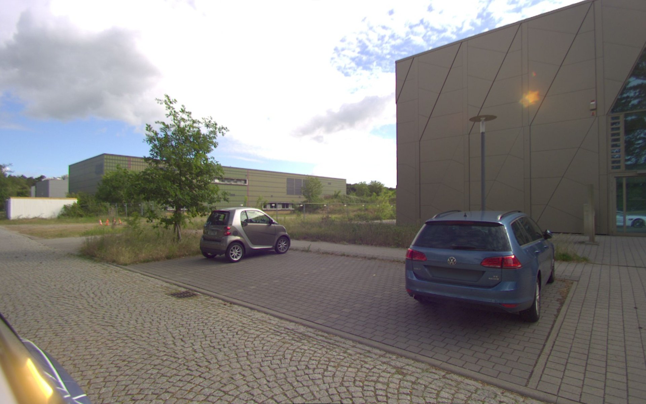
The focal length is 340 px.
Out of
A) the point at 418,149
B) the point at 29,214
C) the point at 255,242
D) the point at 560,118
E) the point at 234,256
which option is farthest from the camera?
the point at 29,214

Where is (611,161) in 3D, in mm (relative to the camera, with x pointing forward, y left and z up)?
(13862, -12116, 1562)

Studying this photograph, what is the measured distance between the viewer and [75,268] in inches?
358

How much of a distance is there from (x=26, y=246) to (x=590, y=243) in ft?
72.6

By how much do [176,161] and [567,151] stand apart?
53.6 ft

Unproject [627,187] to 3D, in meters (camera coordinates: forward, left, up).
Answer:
(13.52, -12.45, 0.54)

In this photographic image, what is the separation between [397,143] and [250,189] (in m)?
61.4

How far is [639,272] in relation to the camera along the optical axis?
7.03 metres

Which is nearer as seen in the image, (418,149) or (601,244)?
(601,244)

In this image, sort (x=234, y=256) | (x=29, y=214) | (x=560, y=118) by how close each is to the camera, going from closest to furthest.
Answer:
1. (x=234, y=256)
2. (x=560, y=118)
3. (x=29, y=214)

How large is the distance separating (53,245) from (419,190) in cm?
1861

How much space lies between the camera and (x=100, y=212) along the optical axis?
41.9 m

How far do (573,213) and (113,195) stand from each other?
47267mm

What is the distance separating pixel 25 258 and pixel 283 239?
8.48m

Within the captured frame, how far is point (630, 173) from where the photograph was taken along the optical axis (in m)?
13.4

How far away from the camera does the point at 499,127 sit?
54.4ft

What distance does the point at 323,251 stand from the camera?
37.7 feet

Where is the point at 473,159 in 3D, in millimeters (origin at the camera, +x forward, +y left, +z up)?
(17380, -8079, 2089)

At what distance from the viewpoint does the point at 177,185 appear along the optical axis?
13840 mm

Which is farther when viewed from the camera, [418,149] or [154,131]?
[418,149]

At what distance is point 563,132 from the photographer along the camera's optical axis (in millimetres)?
14927

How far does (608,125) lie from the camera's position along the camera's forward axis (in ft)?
45.7

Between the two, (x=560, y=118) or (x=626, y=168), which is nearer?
(x=626, y=168)
